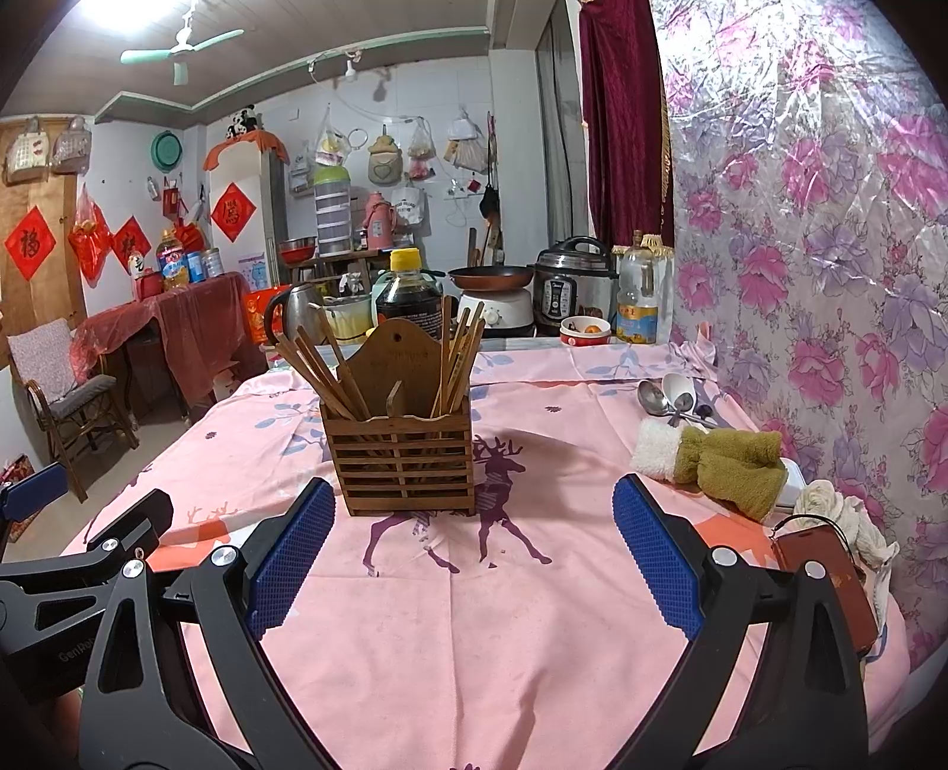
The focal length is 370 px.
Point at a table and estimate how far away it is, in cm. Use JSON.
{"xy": [415, 682], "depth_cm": 19.5}
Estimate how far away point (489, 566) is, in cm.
30.2
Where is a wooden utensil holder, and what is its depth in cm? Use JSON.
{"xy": [406, 456], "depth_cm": 35.0}
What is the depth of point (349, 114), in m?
2.048
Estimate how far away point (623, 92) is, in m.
0.758
